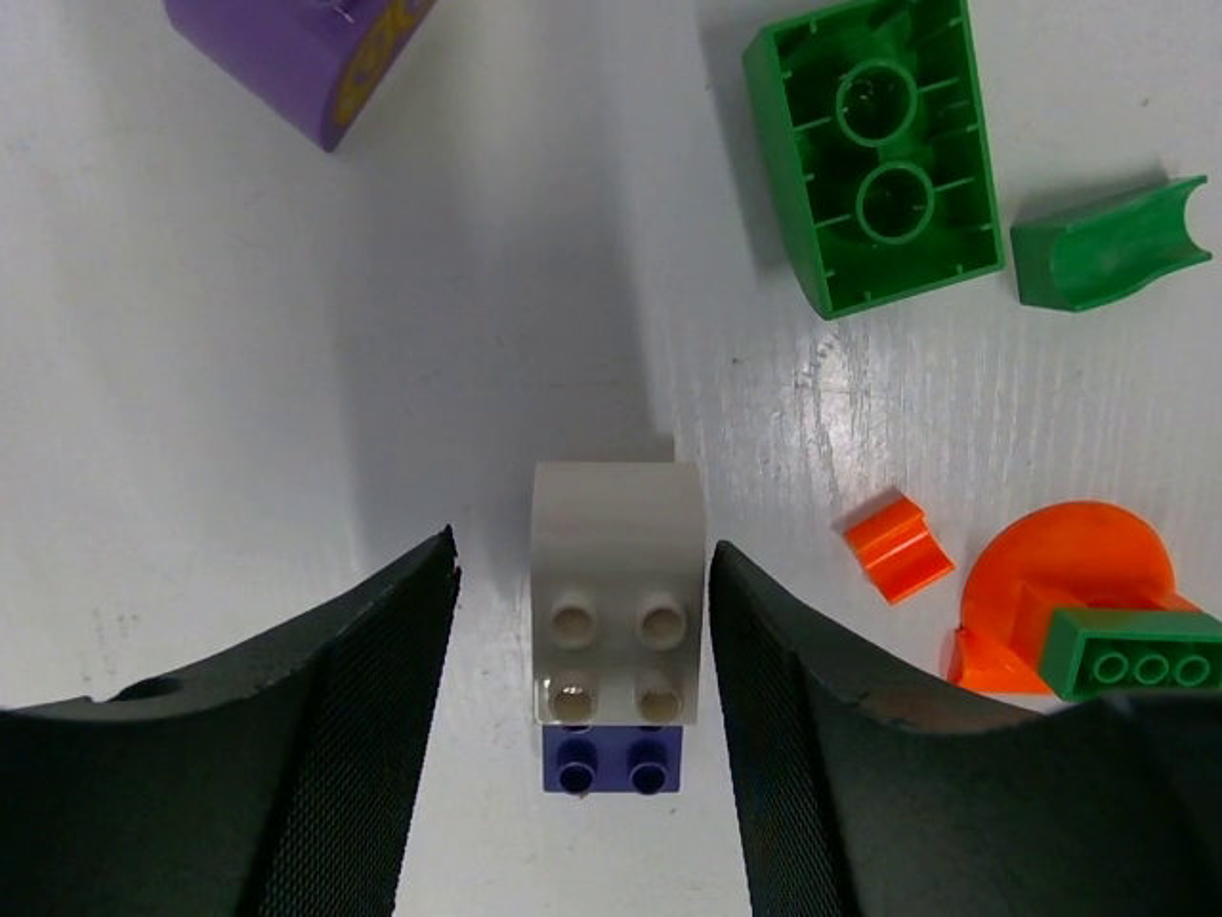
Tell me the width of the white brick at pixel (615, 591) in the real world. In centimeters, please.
around 3.1 cm
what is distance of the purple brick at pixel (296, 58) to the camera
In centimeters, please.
around 11.9 cm
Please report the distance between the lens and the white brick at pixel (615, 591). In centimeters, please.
around 13.5 cm
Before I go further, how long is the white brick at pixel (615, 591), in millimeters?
around 49 mm
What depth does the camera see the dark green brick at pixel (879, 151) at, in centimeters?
around 12.3 cm
